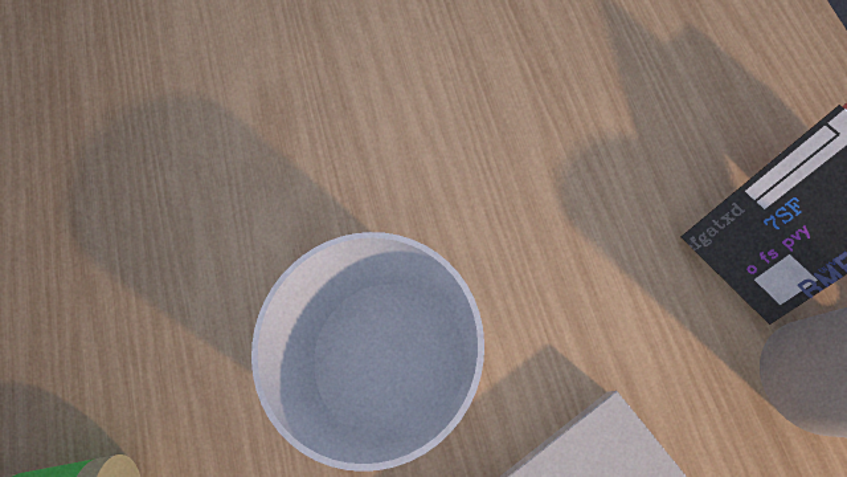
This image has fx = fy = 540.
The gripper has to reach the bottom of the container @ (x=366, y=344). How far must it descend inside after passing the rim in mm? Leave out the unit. 95
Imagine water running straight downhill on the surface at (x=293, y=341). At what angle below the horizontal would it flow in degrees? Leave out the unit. 85
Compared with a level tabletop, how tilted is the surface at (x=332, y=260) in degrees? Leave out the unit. 88
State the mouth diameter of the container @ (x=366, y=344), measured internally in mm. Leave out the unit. 131
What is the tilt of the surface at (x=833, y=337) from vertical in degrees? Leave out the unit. 0
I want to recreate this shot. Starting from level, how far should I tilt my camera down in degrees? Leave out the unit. 72
